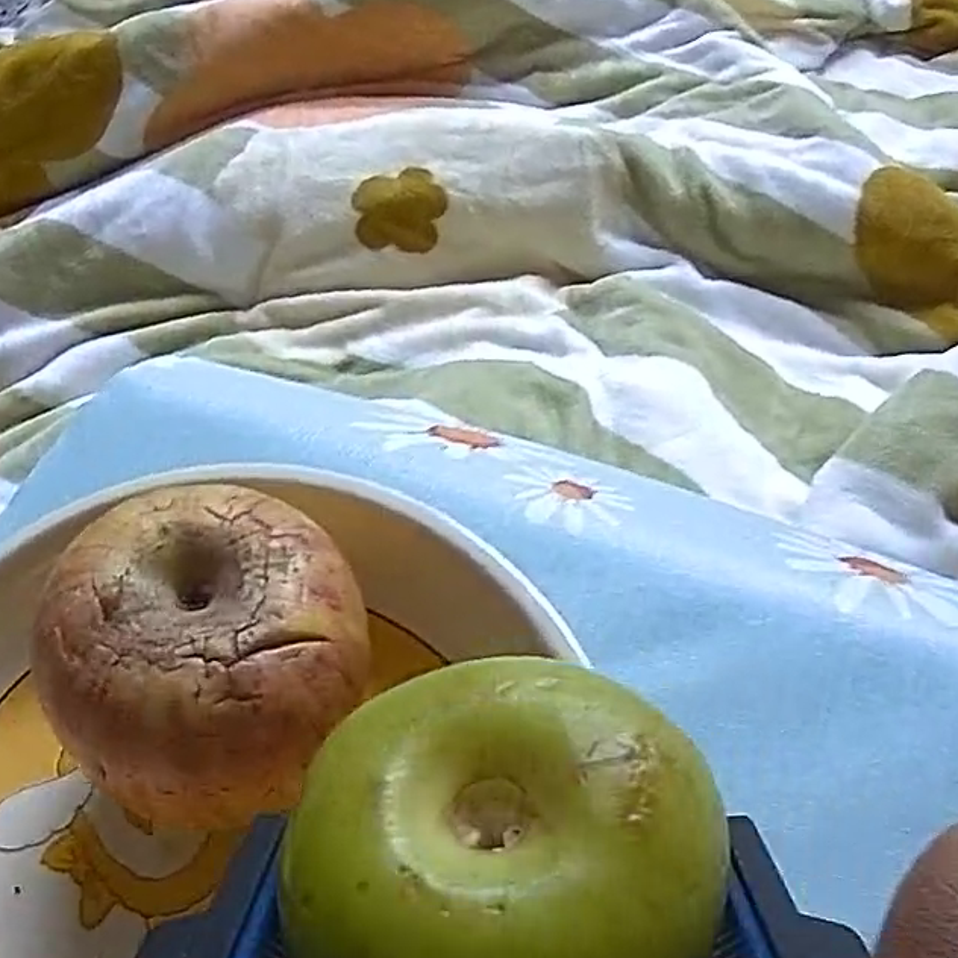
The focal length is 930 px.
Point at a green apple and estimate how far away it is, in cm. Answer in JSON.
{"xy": [505, 854], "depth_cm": 8.6}
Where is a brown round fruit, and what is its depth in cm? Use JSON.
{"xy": [202, 620], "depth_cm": 16.4}
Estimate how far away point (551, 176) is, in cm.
55.1
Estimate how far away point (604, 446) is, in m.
0.439
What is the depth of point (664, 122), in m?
0.600
